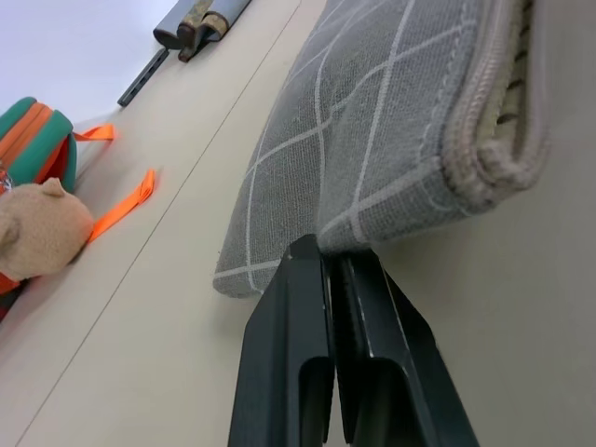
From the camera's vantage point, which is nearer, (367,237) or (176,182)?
(367,237)

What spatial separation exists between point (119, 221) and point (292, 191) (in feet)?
0.86

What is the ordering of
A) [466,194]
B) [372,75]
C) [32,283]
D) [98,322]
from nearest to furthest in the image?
1. [466,194]
2. [372,75]
3. [98,322]
4. [32,283]

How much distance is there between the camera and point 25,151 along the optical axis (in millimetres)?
383

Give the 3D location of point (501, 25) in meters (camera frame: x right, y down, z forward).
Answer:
(0.036, -0.035, 0.063)

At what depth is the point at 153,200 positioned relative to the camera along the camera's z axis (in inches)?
12.34

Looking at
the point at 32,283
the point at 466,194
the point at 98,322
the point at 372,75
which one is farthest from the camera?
the point at 32,283

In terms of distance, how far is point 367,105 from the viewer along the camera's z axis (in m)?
0.09

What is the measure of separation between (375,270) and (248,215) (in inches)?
2.82

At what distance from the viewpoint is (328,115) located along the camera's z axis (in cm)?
11.2

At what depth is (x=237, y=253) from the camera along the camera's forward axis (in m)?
0.14

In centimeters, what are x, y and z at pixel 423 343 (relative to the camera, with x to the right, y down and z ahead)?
(2.1, 2.0, 6.1)

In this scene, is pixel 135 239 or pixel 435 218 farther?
pixel 135 239

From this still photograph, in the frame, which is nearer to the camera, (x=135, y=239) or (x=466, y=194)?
(x=466, y=194)

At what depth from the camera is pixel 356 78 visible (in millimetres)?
98

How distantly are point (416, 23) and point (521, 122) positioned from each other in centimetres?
3.5

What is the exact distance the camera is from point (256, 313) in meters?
0.07

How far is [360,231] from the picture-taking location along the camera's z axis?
2.81 inches

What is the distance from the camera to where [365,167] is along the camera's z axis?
0.241 ft

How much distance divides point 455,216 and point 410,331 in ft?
0.07

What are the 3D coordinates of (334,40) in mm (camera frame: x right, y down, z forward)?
(14, -64, 127)

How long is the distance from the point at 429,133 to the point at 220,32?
17.45 inches
